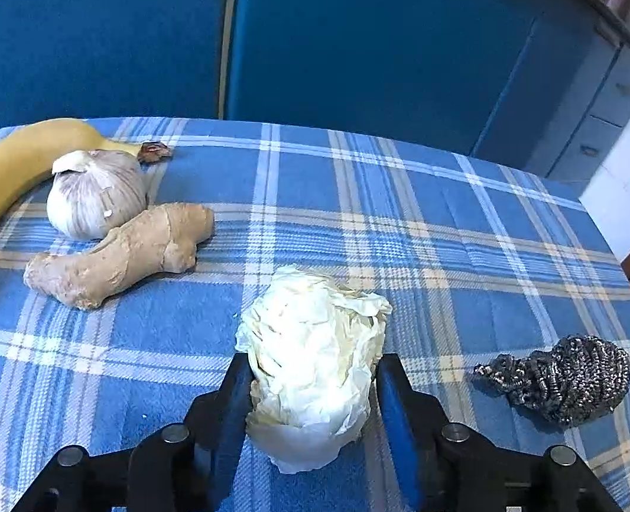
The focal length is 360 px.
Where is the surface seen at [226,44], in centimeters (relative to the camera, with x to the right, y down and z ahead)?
(-9.4, -22.4, 33.2)

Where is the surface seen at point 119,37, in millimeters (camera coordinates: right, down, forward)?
(-192, -216, 272)

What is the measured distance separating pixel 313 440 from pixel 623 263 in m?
1.36

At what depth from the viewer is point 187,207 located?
15.5 centimetres

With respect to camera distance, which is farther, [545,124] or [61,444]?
[545,124]

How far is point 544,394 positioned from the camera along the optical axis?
126 millimetres

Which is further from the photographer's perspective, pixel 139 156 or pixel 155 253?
pixel 139 156

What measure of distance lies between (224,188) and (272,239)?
0.04 meters

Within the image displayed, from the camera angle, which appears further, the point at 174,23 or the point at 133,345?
the point at 174,23

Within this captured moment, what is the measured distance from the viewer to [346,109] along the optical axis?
1.504 feet

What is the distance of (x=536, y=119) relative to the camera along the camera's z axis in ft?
2.06

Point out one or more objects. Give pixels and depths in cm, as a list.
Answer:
- garlic bulb (94, 197): 14.2 cm
- bench (446, 250): 19.8 cm
- crumpled paper wad (313, 362): 9.8 cm
- ginger root (121, 256): 13.6 cm

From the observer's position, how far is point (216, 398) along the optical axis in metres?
0.09

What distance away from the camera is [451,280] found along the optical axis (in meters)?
0.18

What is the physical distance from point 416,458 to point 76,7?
403 millimetres

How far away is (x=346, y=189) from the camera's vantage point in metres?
0.21

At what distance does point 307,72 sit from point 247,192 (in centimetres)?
27.0

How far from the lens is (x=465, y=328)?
0.17 metres
